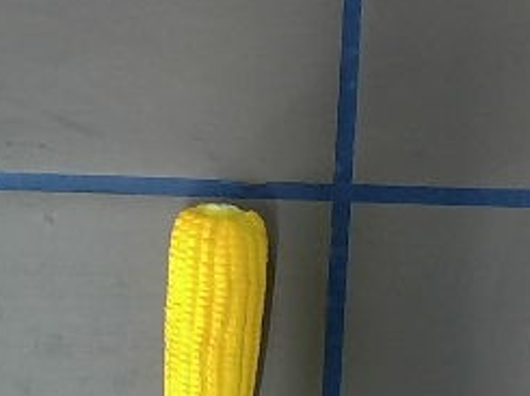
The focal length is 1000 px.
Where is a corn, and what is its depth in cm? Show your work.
Pixel: (219, 252)
Edges: (166, 371), (254, 377)
Span in pixels = sqrt((254 - 166)^2 + (377 - 371)^2) = 88 px
True span: about 4.6 cm
Depth = focal length * true span / span in pixels = 1000 * 4.6 / 88 = 52.3 cm
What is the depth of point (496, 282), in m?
0.547
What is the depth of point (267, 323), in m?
0.551
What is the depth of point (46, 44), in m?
0.532
